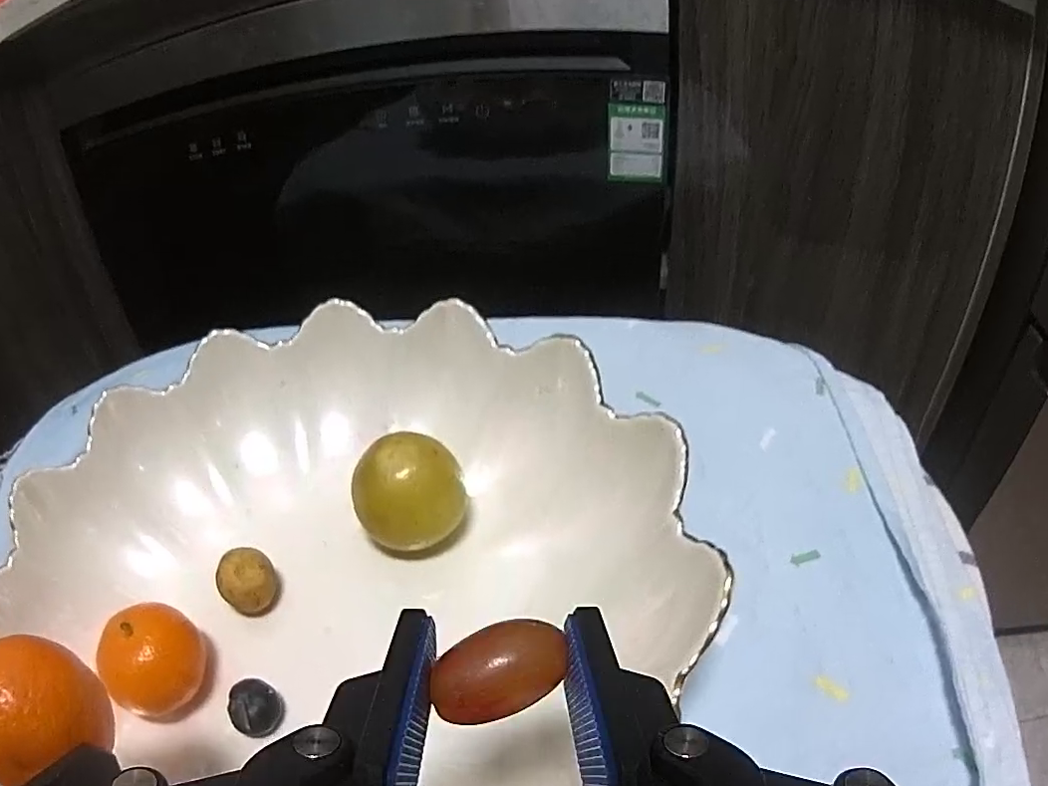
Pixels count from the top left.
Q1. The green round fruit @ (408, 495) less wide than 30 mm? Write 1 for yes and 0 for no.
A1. 0

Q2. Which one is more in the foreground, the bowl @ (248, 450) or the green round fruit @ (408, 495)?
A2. The green round fruit.

